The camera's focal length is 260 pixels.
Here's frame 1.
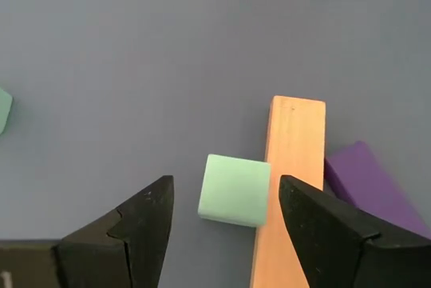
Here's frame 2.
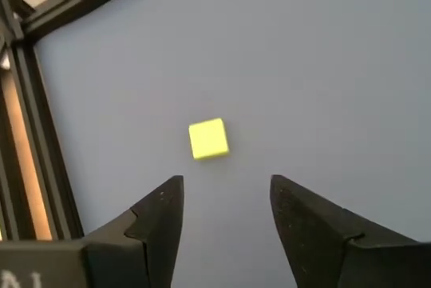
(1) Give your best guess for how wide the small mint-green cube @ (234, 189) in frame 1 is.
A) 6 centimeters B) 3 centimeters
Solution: B) 3 centimeters
